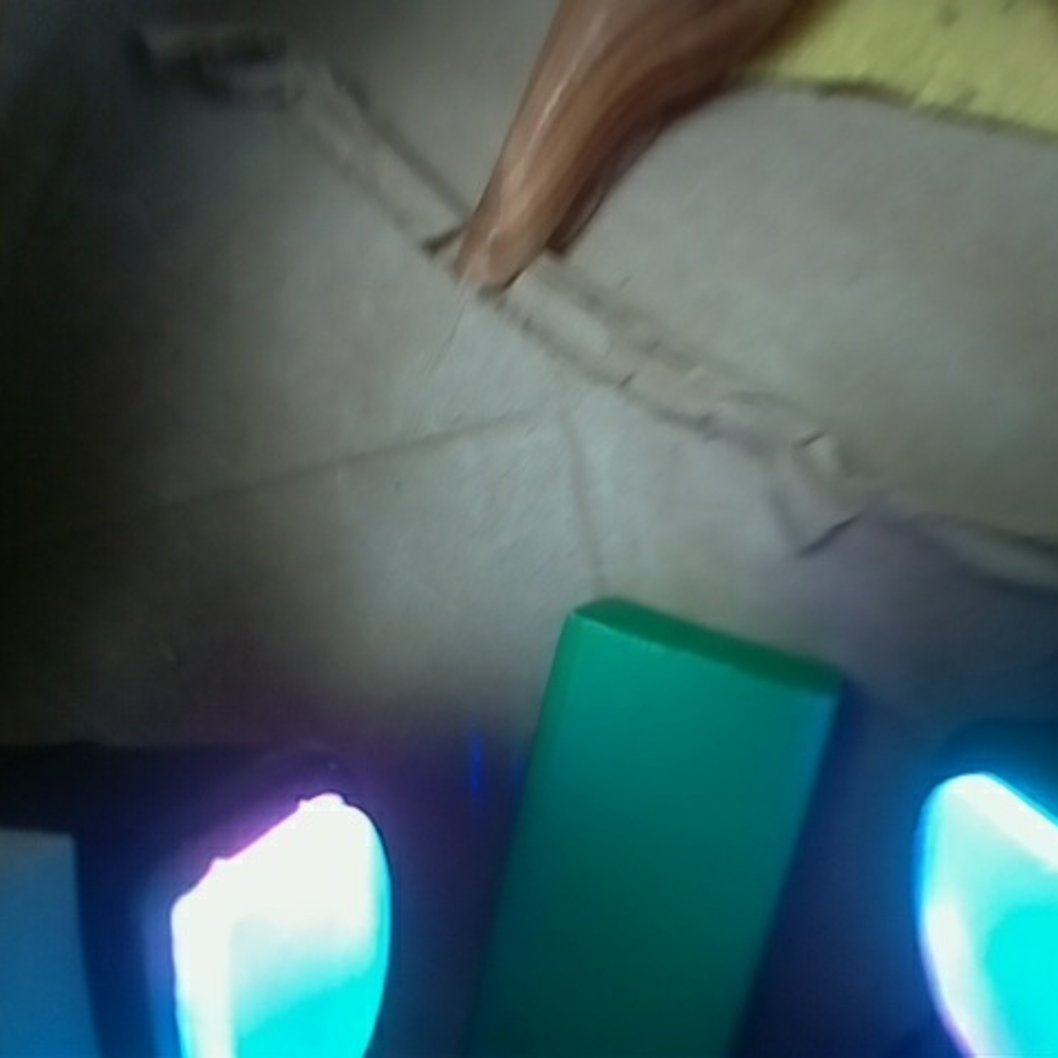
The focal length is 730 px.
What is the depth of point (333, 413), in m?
0.100
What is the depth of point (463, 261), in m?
0.094
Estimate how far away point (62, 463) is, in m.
0.105
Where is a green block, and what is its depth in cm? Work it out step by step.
Pixel: (668, 814)
Opposite edges: (519, 818), (780, 894)
Apparent size = √((780 − 519)² + (894 − 818)²) = 272 px
Actual size ≈ 3.2 cm
Distance from the camera = focal length × actual size ÷ apparent size = 730 × 3.2 ÷ 272 = 8.6 cm
